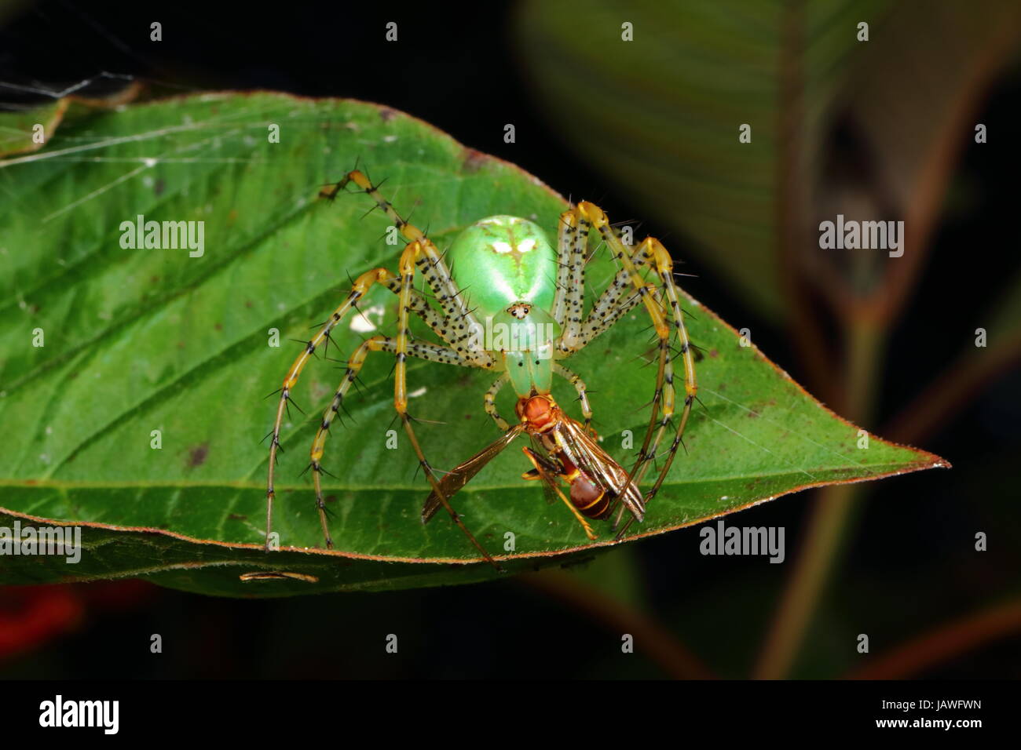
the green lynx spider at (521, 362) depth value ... 13.9 cm
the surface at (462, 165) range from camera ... 12.4 cm
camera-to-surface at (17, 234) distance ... 13.2 cm
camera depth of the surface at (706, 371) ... 11.8 cm
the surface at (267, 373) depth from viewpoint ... 12.6 cm
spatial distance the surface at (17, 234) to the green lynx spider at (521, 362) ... 5.0 cm
